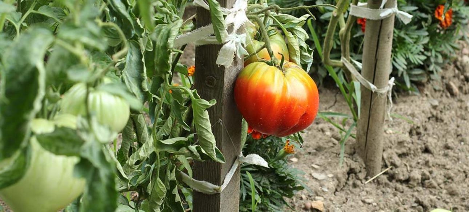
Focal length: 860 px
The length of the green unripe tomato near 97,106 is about 5 cm.
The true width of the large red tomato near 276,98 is 9 cm.
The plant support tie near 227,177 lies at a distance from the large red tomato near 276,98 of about 16 cm.
